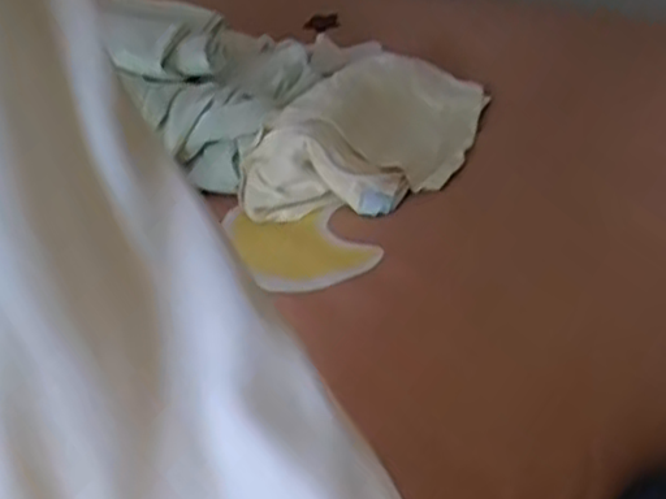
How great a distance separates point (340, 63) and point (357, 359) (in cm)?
44.9

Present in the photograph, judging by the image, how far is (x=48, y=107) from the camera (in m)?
0.291

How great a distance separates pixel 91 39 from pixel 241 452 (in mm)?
163

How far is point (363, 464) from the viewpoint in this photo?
1.138ft

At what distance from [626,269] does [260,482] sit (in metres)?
0.604

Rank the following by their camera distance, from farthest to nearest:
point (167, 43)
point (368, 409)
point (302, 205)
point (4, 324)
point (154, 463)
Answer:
point (167, 43)
point (302, 205)
point (368, 409)
point (154, 463)
point (4, 324)

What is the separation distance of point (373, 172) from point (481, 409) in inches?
9.24

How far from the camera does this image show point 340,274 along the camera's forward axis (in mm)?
628

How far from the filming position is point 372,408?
0.526 m

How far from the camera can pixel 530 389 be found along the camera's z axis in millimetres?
531

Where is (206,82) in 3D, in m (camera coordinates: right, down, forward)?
(-0.114, -0.150, 0.778)

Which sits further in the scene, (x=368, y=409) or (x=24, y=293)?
(x=368, y=409)

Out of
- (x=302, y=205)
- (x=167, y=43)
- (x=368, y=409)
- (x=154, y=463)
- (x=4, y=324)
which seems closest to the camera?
(x=4, y=324)

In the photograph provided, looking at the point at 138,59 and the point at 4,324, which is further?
the point at 138,59

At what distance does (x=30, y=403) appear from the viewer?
304 mm

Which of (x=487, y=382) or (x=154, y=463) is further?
(x=487, y=382)

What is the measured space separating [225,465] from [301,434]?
0.032m

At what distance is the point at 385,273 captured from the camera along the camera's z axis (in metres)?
0.611

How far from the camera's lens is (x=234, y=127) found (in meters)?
0.722

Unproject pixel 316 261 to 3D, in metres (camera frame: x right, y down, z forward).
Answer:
(-0.012, 0.009, 0.649)

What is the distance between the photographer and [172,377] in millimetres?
335

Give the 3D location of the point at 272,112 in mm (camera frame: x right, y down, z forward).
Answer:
(-50, -114, 723)

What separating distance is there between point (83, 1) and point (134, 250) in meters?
0.091
